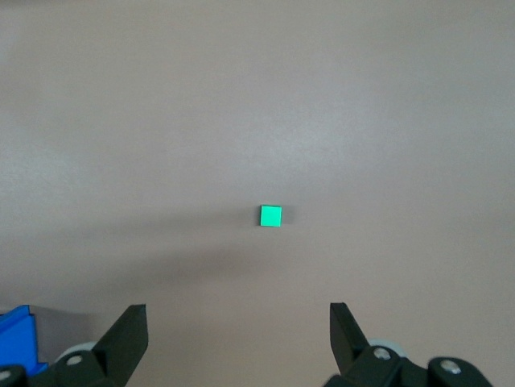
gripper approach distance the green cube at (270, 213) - 39.8 cm.
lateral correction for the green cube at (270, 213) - Right.
